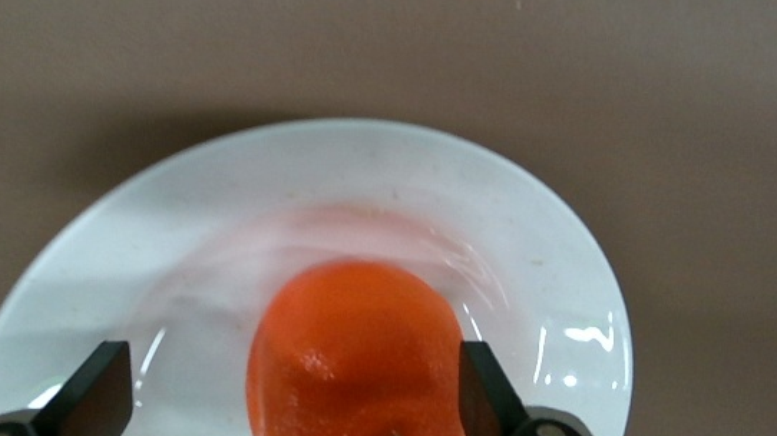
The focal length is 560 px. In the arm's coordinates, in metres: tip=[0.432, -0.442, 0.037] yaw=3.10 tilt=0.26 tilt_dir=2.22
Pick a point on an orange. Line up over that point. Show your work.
Orange: at (353, 350)
Where the gripper would land: (296, 352)
Error right in the image ≈ 0.015 m
Error up in the image ≈ 0.007 m
Image right, in the arm's axes = (cos(yaw), sin(yaw)) = (cos(3.10), sin(3.10)) = (-0.999, 0.042)
Image up, in the arm's axes = (-sin(yaw), cos(yaw)) = (-0.042, -0.999)
Move = error right × image right + error up × image up = 0.015 × (-0.999, 0.042) + 0.007 × (-0.042, -0.999) = (-0.015, -0.006) m
Goal = tip + move = (0.432, -0.442) + (-0.015, -0.006) = (0.417, -0.448) m
Length of the move = √((-0.015)² + (-0.006)²) = 0.016 m
Lined up to begin with (within 0.02 m)? 0.016 < 0.02, so yes
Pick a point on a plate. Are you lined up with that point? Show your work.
Plate: at (172, 266)
Where the gripper would land: (296, 352)
Error right in the image ≈ -0.038 m
Error up in the image ≈ 0.016 m
Image right, in the arm's axes = (cos(yaw), sin(yaw)) = (cos(3.10), sin(3.10)) = (-0.999, 0.042)
Image up, in the arm's axes = (-sin(yaw), cos(yaw)) = (-0.042, -0.999)
Move = error right × image right + error up × image up = -0.038 × (-0.999, 0.042) + 0.016 × (-0.042, -0.999) = (0.037, -0.018) m
Goal = tip + move = (0.432, -0.442) + (0.037, -0.018) = (0.469, -0.460) m
Length of the move = √(0.037² + (-0.018)²) = 0.041 m
Lined up (within 0.02 m)? 0.041 ≥ 0.02, so no
